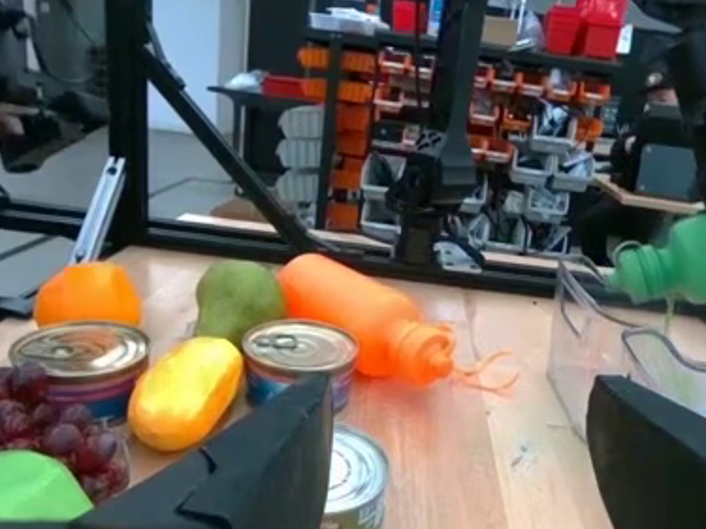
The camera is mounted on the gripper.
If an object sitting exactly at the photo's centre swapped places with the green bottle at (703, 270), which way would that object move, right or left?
Right
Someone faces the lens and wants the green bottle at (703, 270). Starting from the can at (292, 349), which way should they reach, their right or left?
Left
